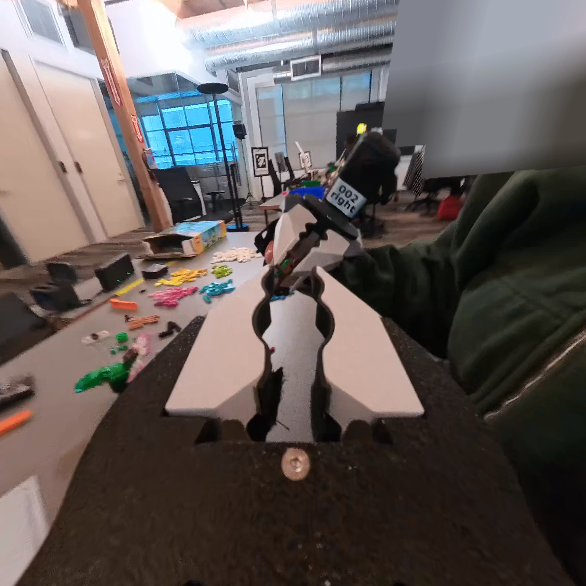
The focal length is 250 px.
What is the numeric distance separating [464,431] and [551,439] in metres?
0.140

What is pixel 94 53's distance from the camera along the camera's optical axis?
3.891 metres

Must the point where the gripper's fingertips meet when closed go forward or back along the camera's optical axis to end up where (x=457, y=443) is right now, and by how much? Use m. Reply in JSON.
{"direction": "back", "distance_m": 0.095}

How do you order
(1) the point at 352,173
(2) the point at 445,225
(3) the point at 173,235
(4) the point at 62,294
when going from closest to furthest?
(1) the point at 352,173
(4) the point at 62,294
(3) the point at 173,235
(2) the point at 445,225

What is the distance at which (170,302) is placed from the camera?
0.515m

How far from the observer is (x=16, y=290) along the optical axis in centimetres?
252.0

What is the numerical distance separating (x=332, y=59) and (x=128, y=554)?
22.431 feet

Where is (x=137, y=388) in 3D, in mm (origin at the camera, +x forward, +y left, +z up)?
(68, 43, -27)

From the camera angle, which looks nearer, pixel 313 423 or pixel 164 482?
pixel 164 482

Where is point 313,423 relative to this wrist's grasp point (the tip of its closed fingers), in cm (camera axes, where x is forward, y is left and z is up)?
(10.9, -2.2, -15.4)

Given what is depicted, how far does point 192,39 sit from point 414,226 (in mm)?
4652

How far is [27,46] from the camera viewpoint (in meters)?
3.123

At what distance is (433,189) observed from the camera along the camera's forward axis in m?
4.088

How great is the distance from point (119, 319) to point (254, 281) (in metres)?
0.495

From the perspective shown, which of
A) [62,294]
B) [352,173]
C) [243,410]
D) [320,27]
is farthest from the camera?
[320,27]

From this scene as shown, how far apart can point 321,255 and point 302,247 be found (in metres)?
0.016

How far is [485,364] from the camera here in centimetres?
20.5

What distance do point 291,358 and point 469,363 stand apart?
0.209 metres

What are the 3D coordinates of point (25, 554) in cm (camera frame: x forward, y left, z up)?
(18.5, 20.1, -19.6)

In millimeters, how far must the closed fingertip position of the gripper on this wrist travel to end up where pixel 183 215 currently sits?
2830

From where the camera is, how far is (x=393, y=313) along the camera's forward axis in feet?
1.175

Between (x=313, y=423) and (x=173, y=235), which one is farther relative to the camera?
(x=173, y=235)

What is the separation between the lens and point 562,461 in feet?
0.434

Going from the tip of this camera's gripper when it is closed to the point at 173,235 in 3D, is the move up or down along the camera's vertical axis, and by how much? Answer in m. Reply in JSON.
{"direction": "up", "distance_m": 0.179}

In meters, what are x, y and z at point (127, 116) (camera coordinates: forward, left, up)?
(3.090, 2.077, 2.215)

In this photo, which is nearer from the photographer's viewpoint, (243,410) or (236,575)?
(236,575)

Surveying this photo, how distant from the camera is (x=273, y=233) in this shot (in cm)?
23.6
